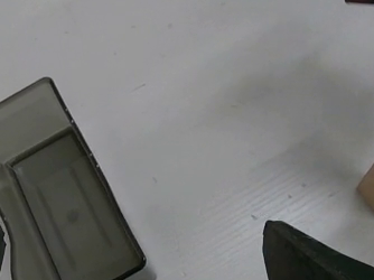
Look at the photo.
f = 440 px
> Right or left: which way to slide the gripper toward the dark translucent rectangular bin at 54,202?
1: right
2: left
2
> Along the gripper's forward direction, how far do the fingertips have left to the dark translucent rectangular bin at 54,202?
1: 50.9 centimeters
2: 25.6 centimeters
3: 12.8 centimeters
3
